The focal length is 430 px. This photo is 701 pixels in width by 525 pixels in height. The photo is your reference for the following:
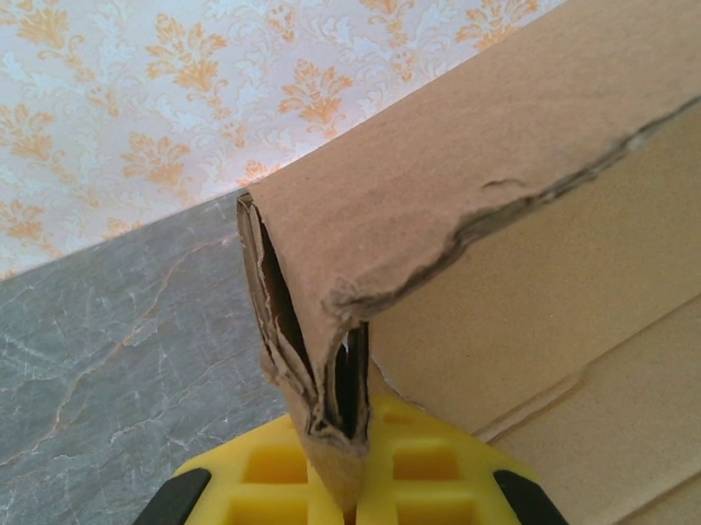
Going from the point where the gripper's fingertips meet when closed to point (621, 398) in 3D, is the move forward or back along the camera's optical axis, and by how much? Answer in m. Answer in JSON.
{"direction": "forward", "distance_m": 0.076}

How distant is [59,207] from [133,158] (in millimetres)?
87

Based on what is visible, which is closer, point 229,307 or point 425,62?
point 229,307

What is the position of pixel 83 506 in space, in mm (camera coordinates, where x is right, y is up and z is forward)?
(-140, -131, 229)

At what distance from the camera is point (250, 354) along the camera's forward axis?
25.3 centimetres

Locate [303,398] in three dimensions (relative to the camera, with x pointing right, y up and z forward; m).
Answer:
(-0.005, -0.017, 0.055)

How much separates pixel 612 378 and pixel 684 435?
29 mm

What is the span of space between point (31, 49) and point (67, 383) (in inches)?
8.71

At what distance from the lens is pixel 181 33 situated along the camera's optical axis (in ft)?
0.94

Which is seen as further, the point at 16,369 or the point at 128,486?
the point at 16,369

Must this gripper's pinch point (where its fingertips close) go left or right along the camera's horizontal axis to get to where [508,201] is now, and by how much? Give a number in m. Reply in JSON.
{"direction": "right", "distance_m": 0.019}

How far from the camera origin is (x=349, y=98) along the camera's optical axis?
339 millimetres

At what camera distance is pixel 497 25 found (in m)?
0.32

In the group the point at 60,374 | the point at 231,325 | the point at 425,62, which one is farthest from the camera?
the point at 425,62

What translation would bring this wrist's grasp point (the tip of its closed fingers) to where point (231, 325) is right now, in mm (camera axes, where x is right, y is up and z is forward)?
(-73, -4, 177)

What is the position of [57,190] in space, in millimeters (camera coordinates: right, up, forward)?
(-241, 61, 357)

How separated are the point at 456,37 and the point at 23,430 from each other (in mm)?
402

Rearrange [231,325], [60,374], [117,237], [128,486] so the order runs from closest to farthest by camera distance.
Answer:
1. [128,486]
2. [231,325]
3. [60,374]
4. [117,237]

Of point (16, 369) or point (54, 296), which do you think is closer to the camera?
point (16, 369)

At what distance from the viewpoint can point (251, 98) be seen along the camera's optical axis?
327 mm

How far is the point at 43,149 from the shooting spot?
0.33m

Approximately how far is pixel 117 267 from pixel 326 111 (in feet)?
0.69

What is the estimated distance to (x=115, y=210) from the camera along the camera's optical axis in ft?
1.25

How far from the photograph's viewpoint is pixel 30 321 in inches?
13.38

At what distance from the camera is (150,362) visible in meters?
0.27

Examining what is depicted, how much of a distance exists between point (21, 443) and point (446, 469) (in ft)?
1.01

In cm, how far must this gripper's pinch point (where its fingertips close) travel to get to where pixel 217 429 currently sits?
16.4
